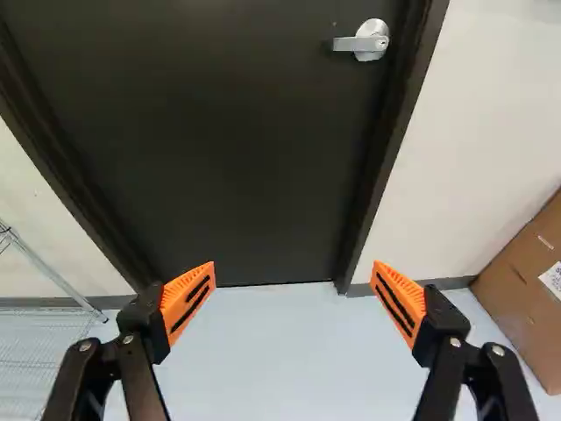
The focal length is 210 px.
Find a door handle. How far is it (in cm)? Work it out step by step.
Location: (369, 46)
Endpoints: (357, 32), (371, 59)
Size in the image = sqrt((371 - 357)**2 + (59 - 32)**2) = 30 px
True size ~ 6.9 cm
Depth = focal length * true size / size in the image = 210 * 6.9 / 30 = 48.3 cm
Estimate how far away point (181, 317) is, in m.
0.136
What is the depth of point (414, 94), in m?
0.506
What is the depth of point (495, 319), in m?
0.940
